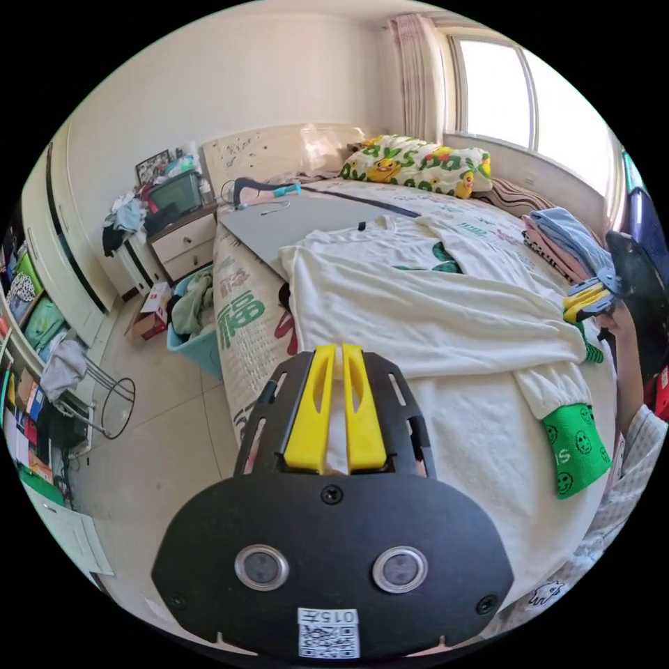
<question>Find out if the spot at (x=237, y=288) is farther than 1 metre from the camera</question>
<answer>no</answer>
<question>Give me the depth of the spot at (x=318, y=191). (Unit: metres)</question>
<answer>~1.163 metres</answer>
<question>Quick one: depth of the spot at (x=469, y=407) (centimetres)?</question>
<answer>~18.2 centimetres</answer>
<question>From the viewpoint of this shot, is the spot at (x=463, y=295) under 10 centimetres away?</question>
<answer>no</answer>
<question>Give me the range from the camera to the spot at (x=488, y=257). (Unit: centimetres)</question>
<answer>~38.4 centimetres</answer>
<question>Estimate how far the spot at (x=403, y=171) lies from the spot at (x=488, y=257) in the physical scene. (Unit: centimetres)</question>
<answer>~144.2 centimetres</answer>
